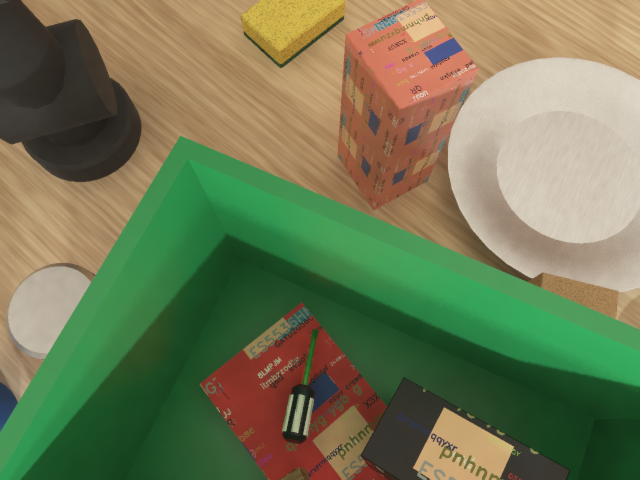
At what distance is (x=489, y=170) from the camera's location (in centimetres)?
54.7

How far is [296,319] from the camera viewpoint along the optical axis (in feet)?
1.61

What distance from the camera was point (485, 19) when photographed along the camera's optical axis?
615mm

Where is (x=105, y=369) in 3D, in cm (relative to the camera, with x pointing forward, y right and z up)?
(32.7, -13.3, -8.0)

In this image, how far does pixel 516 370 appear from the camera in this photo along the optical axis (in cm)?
43.8

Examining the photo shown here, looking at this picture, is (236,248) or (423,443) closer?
(423,443)

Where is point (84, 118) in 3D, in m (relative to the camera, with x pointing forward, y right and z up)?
(0.475, -0.211, 0.109)

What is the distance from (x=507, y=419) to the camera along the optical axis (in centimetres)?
47.4

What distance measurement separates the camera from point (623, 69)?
59.3 cm

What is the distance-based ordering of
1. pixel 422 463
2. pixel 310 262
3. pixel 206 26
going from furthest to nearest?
pixel 206 26, pixel 310 262, pixel 422 463

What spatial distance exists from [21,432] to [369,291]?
24.6cm

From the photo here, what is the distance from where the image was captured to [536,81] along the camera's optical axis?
57.1cm

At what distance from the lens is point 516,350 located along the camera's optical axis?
38.2cm

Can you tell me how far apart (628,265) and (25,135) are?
0.57 m

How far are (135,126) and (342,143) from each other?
0.21 meters

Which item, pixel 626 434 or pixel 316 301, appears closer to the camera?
pixel 626 434

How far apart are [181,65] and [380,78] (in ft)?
1.03
